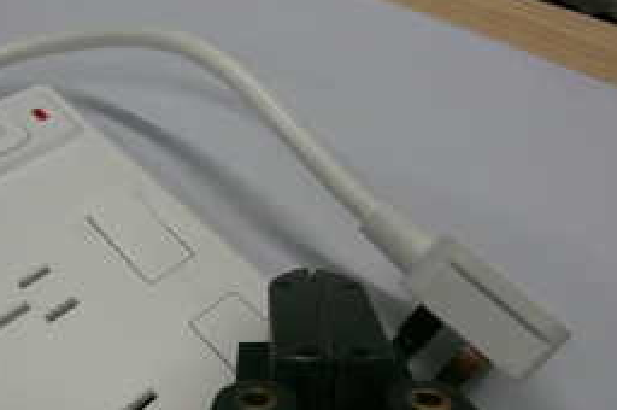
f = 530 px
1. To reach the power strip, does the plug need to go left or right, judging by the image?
Left
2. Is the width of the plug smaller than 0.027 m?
Yes
